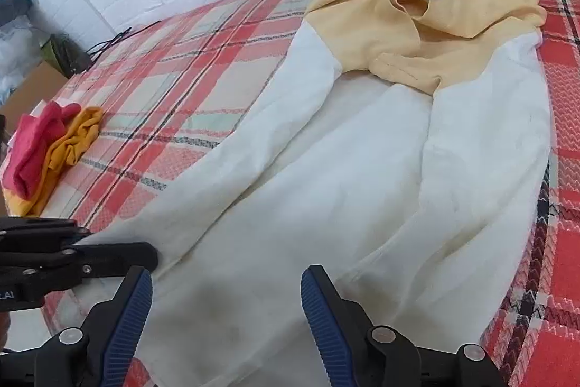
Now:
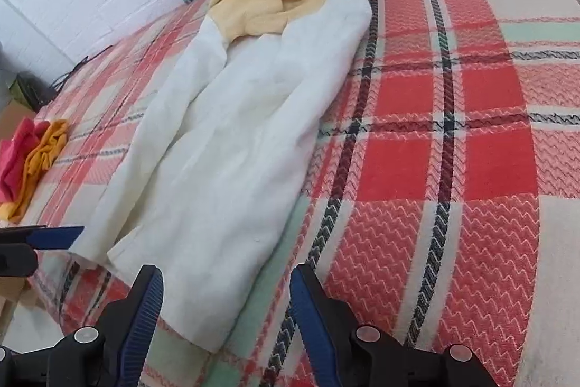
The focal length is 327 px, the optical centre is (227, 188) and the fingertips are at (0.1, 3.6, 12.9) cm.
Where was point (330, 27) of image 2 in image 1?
[509, 122]
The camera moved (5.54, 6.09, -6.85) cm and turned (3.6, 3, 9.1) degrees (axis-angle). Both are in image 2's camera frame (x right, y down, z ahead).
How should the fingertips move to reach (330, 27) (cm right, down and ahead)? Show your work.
Match in image 1: (509, 122)
Lens distortion: too large to triangulate
Depth by eye ≈ 19.0 cm
Right of the camera ≈ 6.8 cm
Down from the camera ≈ -10.7 cm
From the fingertips = (right, down, depth) − fingertips = (6.8, -10.7, 19.0) − (0.1, 3.6, 12.9) = (6.7, -14.3, 6.1) cm
If I closed now, would that point be between the fingertips? no
